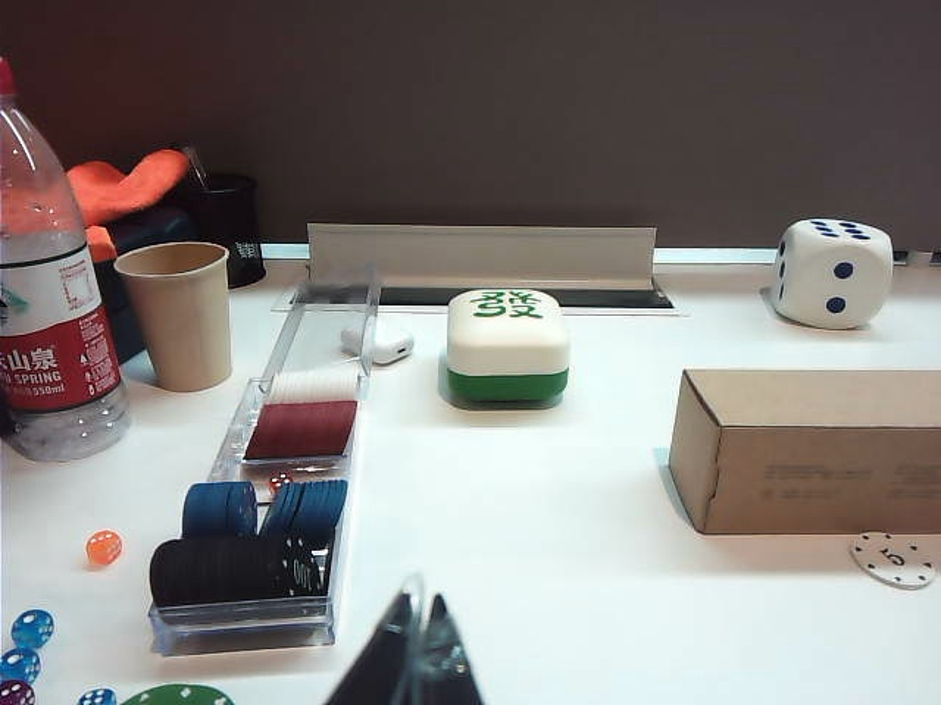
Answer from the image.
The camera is 243 mm above the tabletop.
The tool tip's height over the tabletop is 167 mm.
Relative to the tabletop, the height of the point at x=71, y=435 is 19 mm.
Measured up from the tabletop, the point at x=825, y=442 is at 57 mm.
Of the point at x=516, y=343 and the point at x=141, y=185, the point at x=141, y=185 is higher.
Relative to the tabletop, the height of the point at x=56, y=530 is 0 mm.
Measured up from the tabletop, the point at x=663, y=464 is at 0 mm.
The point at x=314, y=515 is 37 mm above the tabletop.
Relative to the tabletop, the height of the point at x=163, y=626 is 19 mm.
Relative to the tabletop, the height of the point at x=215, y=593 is 31 mm.
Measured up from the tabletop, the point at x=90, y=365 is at 59 mm.
